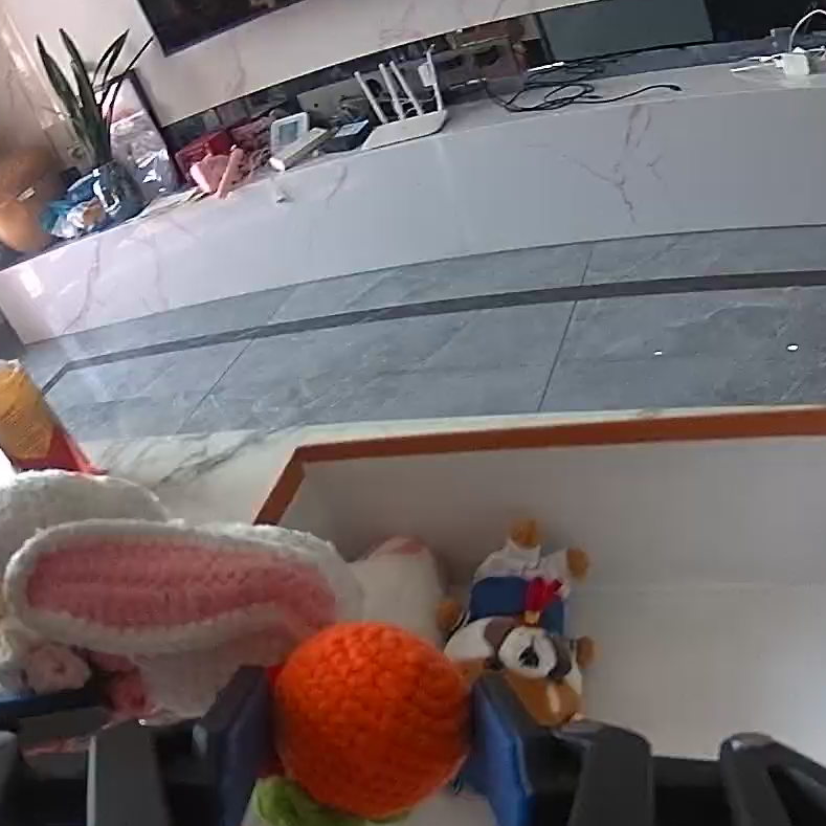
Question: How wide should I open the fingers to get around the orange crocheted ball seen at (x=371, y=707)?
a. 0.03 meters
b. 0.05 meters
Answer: a. 0.03 meters

